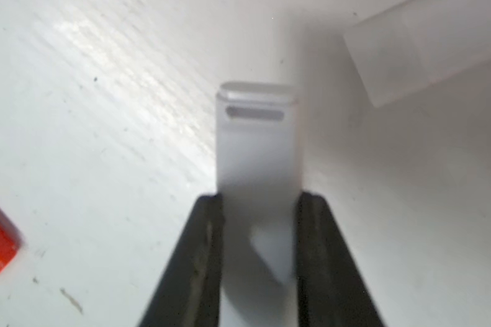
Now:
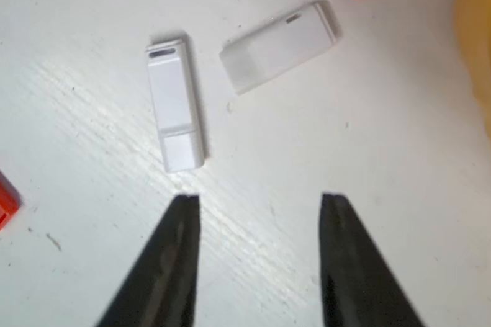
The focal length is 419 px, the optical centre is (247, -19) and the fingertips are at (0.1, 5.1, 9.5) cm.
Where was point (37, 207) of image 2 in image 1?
[45, 250]
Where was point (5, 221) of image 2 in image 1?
out of view
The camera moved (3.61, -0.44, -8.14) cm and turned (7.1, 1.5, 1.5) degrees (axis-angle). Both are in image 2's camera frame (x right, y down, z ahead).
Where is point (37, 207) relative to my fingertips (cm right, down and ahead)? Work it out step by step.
Same point in image 1: (45, 250)
Lens distortion: small
Corrected for the turn = (45, 250) rotated by (-7.1, -1.5, -1.5) degrees = (19, 341)
Parallax in y = 341 - 207 = 134 px
Pixels from centre = 341 - (-19) = 360 px
Depth = (focal length * move down - pixels from centre * move ahead) / parallax = (419 * (-0.44) - 360 * (-8.14)) / 134 = (-184.36 - (-2930.4)) / 134 = 2746.04 / 134 = 20.5 cm
Right of the camera ~ -10.3 cm
Down from the camera ~ 10.4 cm
From the fingertips = (right, down, depth) - fingertips = (-10.3, 10.4, 20.5) - (0.1, 5.1, 9.5) = (-10.4, 5.3, 11.0) cm
Between the fingers? no
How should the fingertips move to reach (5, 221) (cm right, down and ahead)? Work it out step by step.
Same point in image 1: out of view, so can't triangulate
Depth by eye ~ 20.1 cm
Right of the camera ~ -11.7 cm
Down from the camera ~ 10.8 cm
From the fingertips = (right, down, depth) - fingertips = (-11.7, 10.8, 20.1) - (0.1, 5.1, 9.5) = (-11.8, 5.7, 10.6) cm
Between the fingers? no
